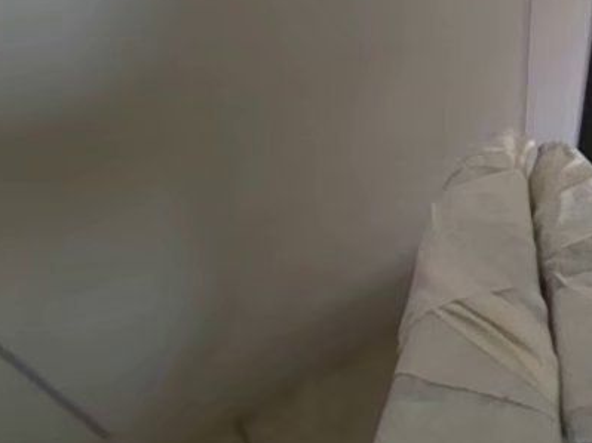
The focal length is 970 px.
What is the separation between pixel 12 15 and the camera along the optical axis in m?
0.51

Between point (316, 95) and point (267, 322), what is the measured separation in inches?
12.06

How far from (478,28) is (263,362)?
43.3cm

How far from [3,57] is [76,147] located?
0.09 metres

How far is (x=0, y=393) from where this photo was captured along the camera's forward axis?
78.1 centimetres

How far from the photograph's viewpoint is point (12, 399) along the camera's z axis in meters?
0.80

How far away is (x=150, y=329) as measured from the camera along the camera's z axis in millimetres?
823

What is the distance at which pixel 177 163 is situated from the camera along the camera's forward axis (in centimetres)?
66.5

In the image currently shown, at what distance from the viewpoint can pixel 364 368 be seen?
1083 millimetres

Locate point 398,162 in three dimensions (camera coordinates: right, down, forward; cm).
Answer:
(8.7, -5.0, 81.1)

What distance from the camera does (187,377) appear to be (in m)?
0.93

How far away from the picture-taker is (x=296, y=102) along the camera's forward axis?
676 millimetres

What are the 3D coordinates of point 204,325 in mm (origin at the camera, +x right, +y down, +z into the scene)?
(-77, 90, 865)

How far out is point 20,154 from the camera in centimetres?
58.3

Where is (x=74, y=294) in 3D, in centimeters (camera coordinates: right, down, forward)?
(-15.5, 5.2, 72.5)
